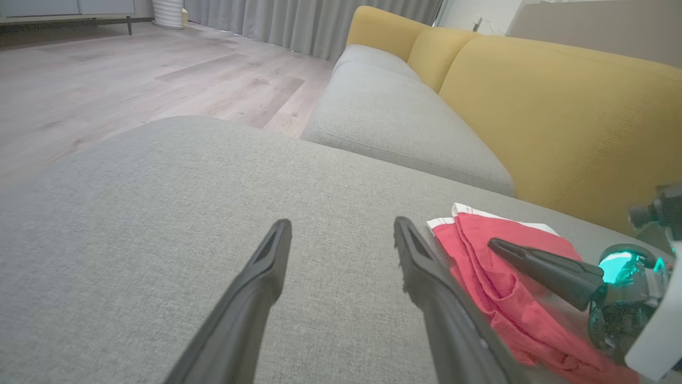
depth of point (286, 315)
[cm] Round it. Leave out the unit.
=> 19
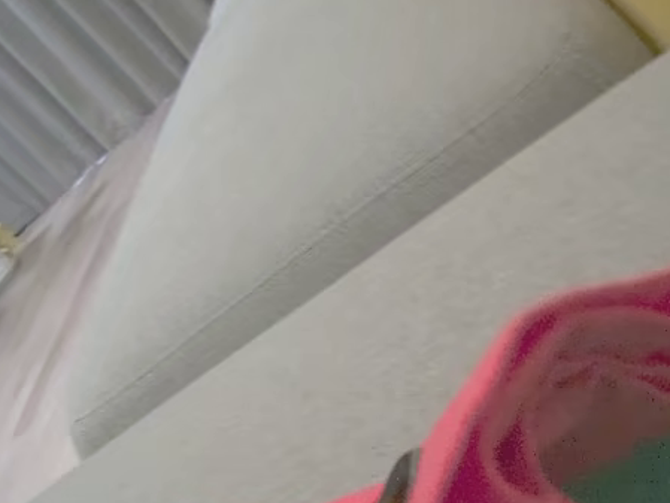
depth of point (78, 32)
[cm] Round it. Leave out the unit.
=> 378
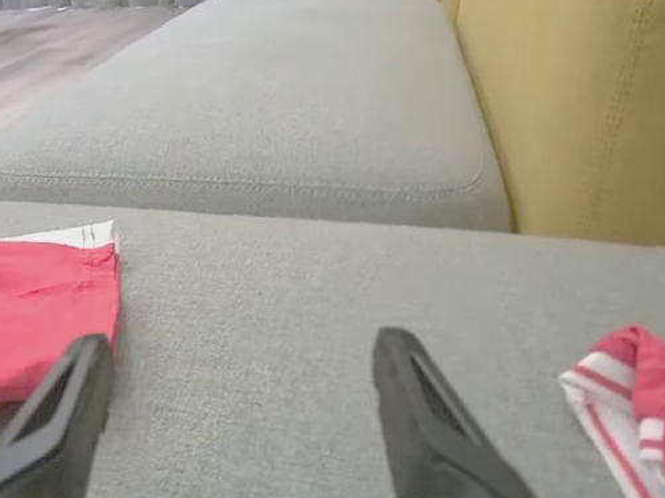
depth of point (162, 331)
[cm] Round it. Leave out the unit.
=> 29
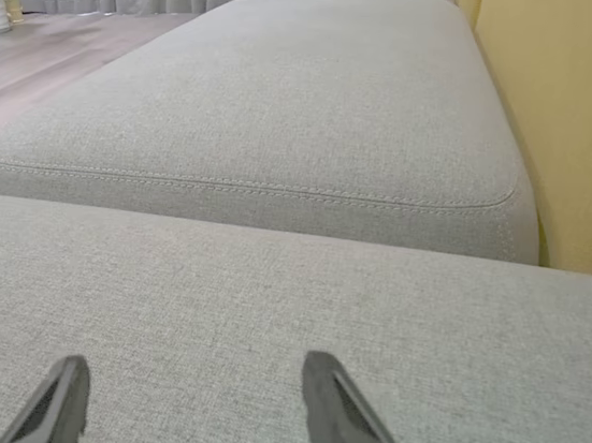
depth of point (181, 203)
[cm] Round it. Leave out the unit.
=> 47
